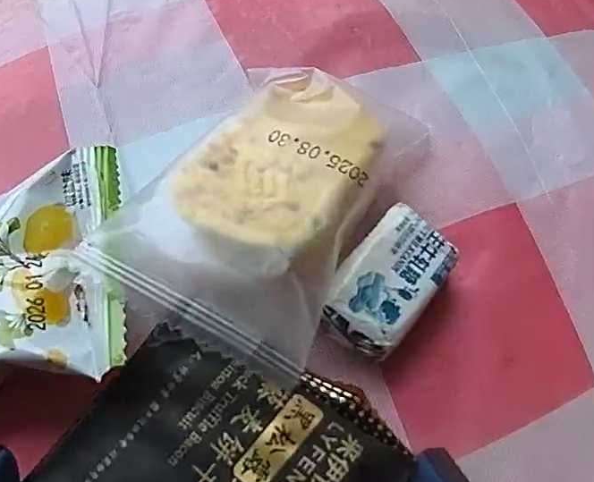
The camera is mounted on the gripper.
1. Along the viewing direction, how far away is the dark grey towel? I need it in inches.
Dark grey towel not found
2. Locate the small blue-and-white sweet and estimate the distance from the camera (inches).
[389, 282], 4.8 inches
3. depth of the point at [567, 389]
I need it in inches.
5.0
